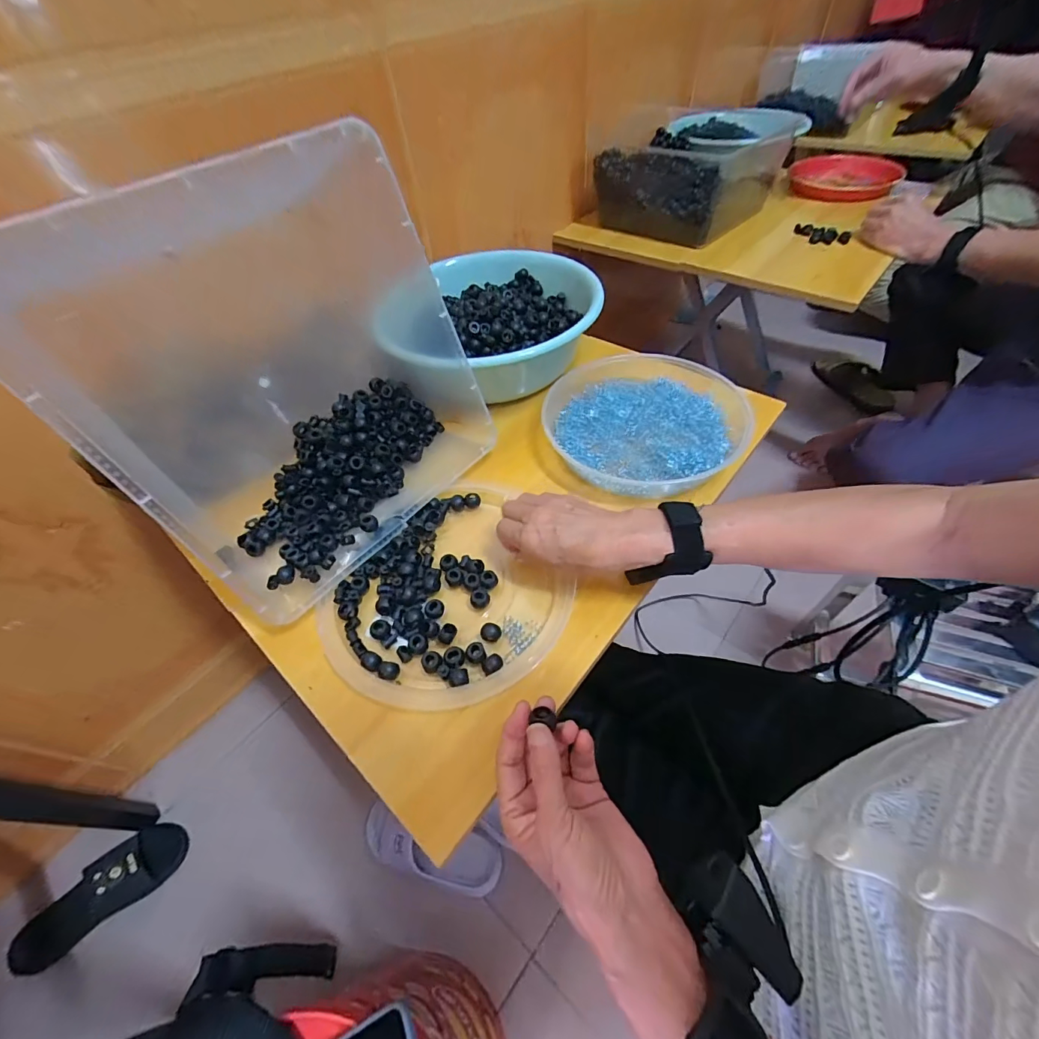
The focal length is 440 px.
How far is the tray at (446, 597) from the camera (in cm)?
40.8
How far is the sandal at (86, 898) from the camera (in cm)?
69.9
